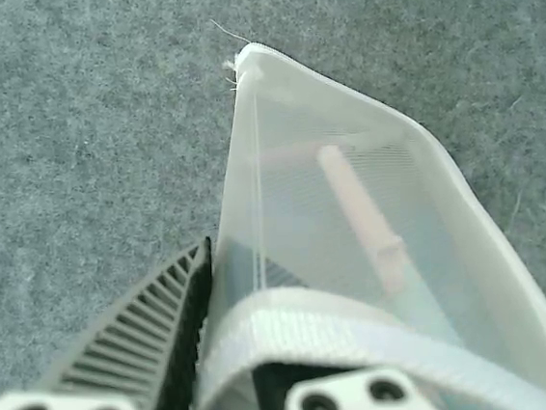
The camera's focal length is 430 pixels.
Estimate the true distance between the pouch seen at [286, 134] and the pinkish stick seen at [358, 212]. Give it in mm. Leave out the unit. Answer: 60
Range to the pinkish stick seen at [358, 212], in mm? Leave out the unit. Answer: 243
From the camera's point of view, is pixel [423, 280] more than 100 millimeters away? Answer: yep
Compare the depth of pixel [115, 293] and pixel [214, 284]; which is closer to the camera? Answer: pixel [214, 284]
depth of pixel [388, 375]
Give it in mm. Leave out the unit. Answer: 72
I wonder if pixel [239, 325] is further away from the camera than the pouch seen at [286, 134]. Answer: nope
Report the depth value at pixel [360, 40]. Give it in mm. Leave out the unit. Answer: 264
